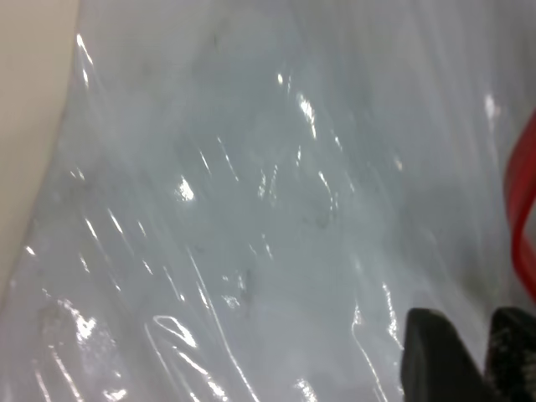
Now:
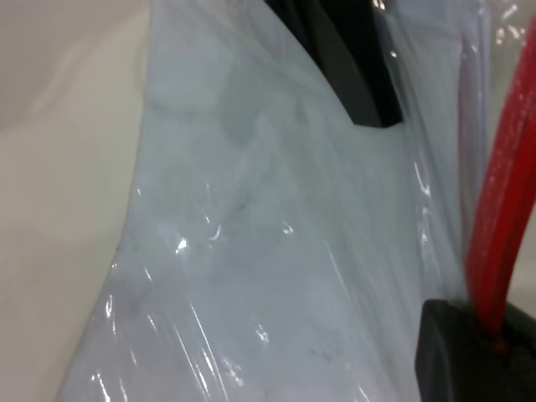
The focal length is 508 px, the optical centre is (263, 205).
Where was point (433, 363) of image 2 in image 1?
on the gripper
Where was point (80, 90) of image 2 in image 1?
out of view
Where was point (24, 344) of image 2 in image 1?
out of view
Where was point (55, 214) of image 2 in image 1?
out of view
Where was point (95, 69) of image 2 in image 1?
out of view
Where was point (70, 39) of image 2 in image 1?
out of view
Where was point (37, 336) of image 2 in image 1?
out of view
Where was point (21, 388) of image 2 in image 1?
out of view
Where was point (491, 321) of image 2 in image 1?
on the gripper
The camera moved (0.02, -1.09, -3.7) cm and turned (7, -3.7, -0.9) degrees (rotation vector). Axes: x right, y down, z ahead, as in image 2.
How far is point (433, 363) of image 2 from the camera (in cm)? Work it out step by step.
Same point in image 1: it moves with the camera, so can't triangulate
Estimated depth ≈ 11.2 cm
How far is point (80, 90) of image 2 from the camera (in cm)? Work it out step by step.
Same point in image 1: out of view, so can't triangulate
Estimated depth ≈ 32.7 cm
